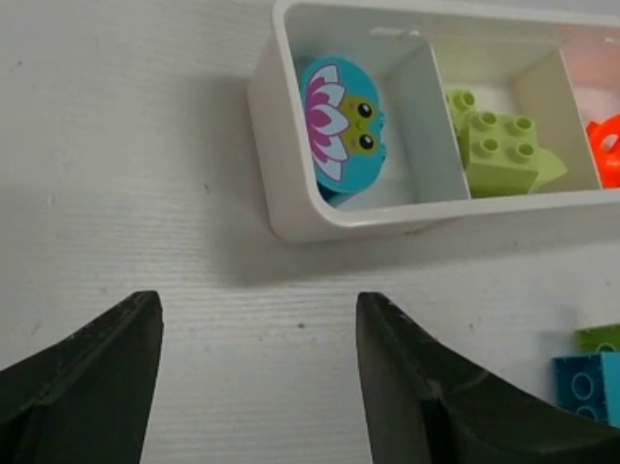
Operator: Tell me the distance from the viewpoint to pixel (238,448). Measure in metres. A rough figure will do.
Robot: 0.26 metres
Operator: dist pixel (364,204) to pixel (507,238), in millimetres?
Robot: 89 millimetres
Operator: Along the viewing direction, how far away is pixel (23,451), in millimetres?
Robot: 70 millimetres
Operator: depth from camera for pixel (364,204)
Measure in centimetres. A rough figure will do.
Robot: 31 centimetres
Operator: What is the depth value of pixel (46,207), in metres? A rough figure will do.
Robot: 0.25 metres
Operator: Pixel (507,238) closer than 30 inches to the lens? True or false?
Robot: true
